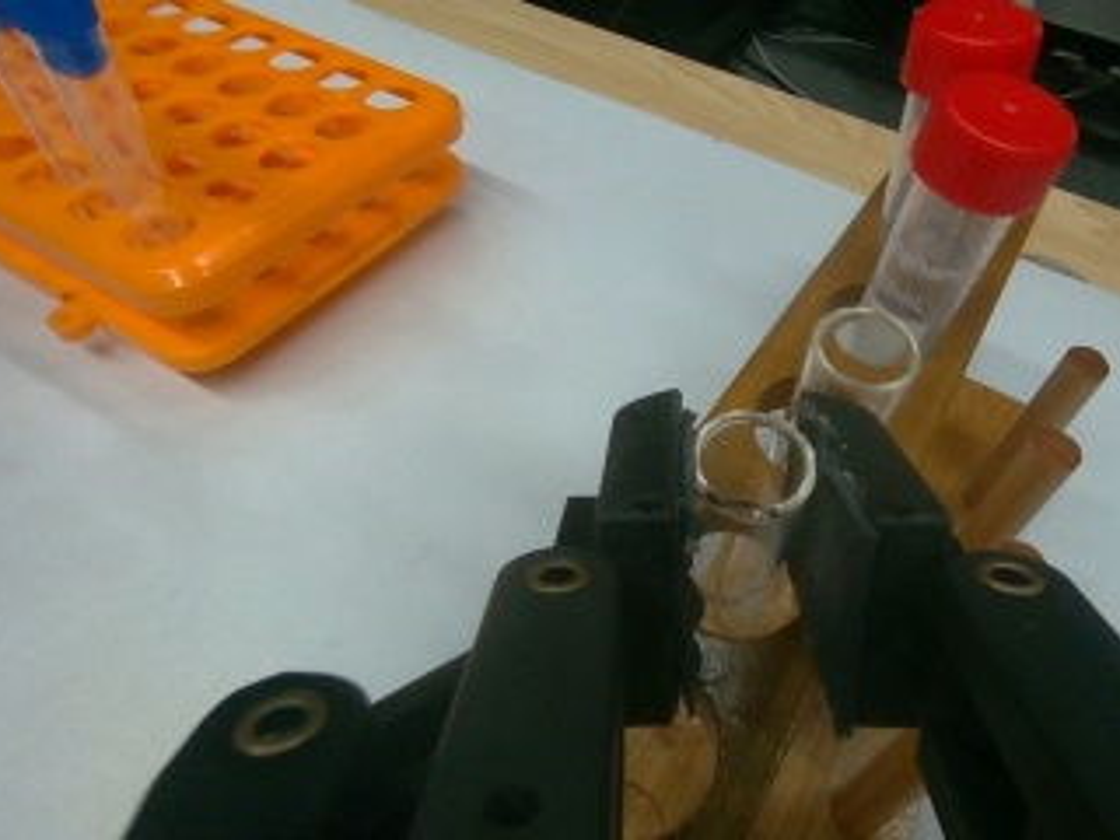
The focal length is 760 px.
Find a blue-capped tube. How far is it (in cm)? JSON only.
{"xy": [64, 43], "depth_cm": 16.2}
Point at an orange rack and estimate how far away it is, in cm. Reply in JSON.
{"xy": [302, 134], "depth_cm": 23.9}
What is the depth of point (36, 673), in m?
0.176
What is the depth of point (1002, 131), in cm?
10.5
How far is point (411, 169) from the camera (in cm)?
25.0
